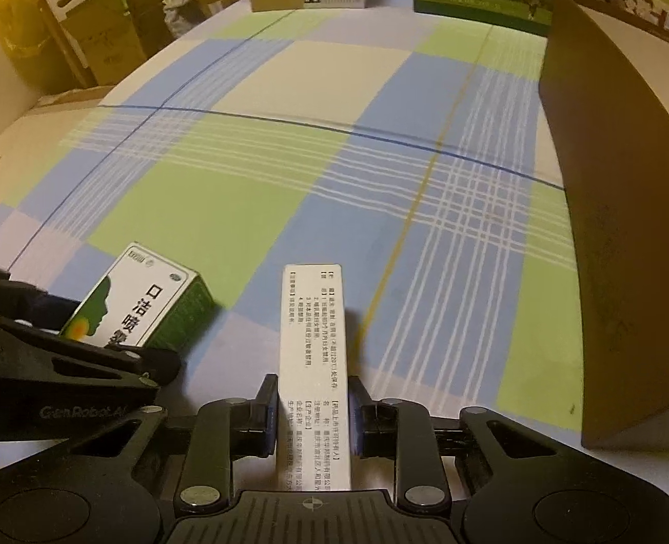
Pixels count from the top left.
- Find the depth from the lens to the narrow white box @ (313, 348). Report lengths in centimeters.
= 13.2
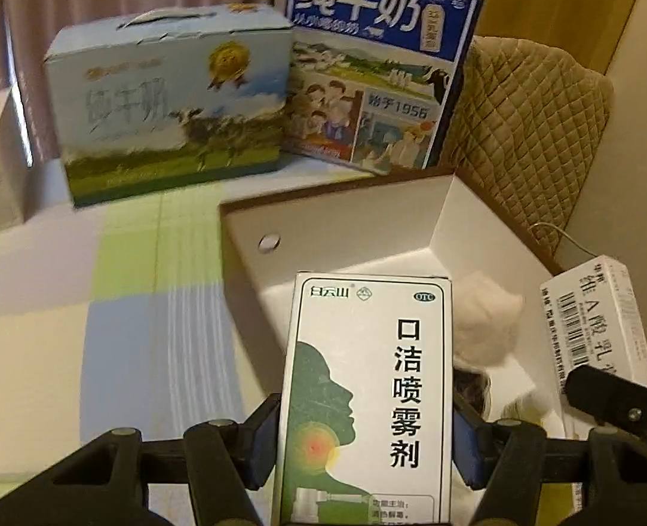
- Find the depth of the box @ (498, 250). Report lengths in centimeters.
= 40.6
